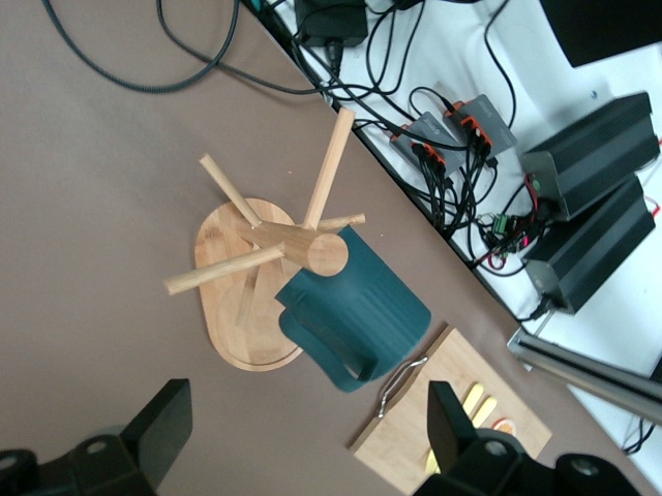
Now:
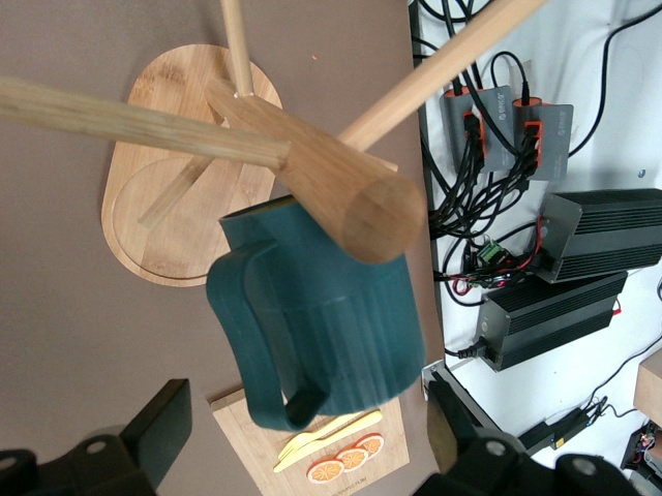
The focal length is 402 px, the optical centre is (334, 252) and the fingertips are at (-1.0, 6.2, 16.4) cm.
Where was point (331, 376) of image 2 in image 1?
[373, 348]
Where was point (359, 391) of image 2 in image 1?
[392, 349]
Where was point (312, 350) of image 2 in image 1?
[354, 339]
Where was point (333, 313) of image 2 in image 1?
[352, 312]
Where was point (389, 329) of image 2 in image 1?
[391, 306]
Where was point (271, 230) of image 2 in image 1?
[299, 287]
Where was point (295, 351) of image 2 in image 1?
[347, 345]
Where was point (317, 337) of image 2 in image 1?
[352, 330]
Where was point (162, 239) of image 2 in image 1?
[255, 338]
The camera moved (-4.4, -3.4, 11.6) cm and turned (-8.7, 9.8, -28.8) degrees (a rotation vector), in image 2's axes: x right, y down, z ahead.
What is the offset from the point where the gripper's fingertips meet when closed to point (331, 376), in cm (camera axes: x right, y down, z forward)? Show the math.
Same point in image 1: (373, 348)
Lens distortion: small
Without the rotation = (373, 348) rotated by (8.7, -9.8, 28.8) degrees = (271, 278)
Disparity in y = 278 − 376 = -98 px
Pixels from centre = 278 − 252 = 26 px
Depth = (focal length × move down − pixels from centre × move ahead) ÷ disparity = (402 × (-3.4) − 26 × 11.6) ÷ (-98) = (-1366.8 − 301.6) ÷ (-98) = -1668.4 ÷ (-98) = 17.0 cm
Right of the camera = (x − centre x) × depth ÷ focal length = (331 − 334) × 17.0 ÷ 402 = -0.1 cm
Down from the camera = (y − centre y) × depth ÷ focal length = (376 − 252) × 17.0 ÷ 402 = 5.2 cm
Offset = (right, down, depth) − fingertips = (-0.1, 5.2, 17.0) − (-1.0, 6.2, 16.4) = (0.9, -1.0, 0.6) cm
If I closed now, would that point be between the fingertips? maybe
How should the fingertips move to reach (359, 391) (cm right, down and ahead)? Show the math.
Same point in image 1: (392, 349)
Lens distortion: small
Without the rotation = (392, 349) rotated by (8.7, -9.8, 28.8) degrees = (287, 287)
Disparity in y = 287 − 391 = -104 px
Pixels from centre = 287 − 252 = 35 px
Depth = (focal length × move down − pixels from centre × move ahead) ÷ disparity = (402 × (-3.4) − 35 × 11.6) ÷ (-104) = (-1366.8 − 406) ÷ (-104) = -1772.8 ÷ (-104) = 17.0 cm
Right of the camera = (x − centre x) × depth ÷ focal length = (359 − 334) × 17.0 ÷ 402 = 1.1 cm
Down from the camera = (y − centre y) × depth ÷ focal length = (391 − 252) × 17.0 ÷ 402 = 5.9 cm
Offset = (right, down, depth) − fingertips = (1.1, 5.9, 17.0) − (-1.0, 6.2, 16.4) = (2.1, -0.3, 0.6) cm
If I closed now, would that point be between the fingertips? maybe
